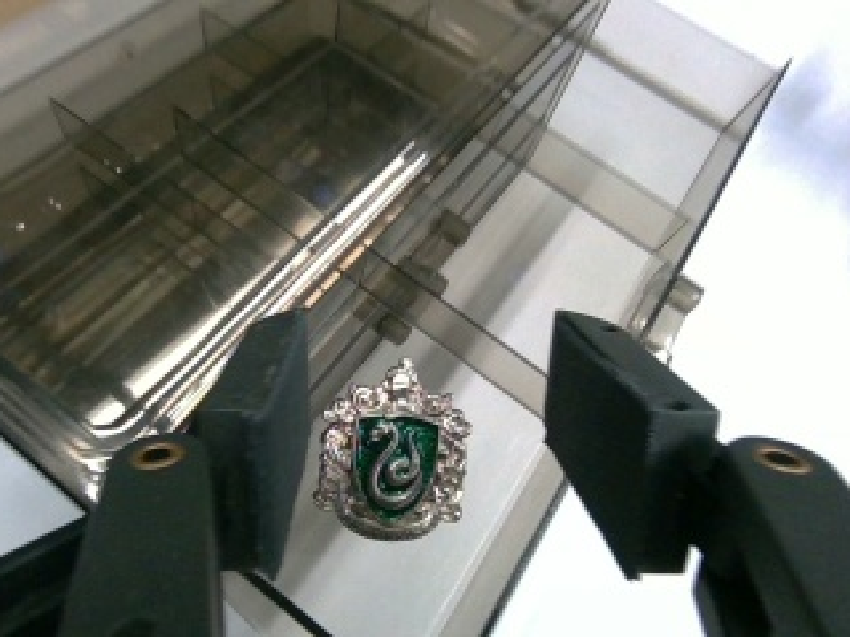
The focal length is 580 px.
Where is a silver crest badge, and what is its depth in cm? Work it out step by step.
Position in the image: (394, 441)
Opposite edges: (383, 540), (403, 360)
Size in the image = sqrt((403 - 383)^2 + (540 - 360)^2) = 181 px
Actual size: about 3.9 cm
Distance from the camera = focal length * actual size / size in the image = 580 * 3.9 / 181 = 12.5 cm
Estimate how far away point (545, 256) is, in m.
0.267
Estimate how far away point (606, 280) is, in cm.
26.6
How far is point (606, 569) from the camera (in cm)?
20.7
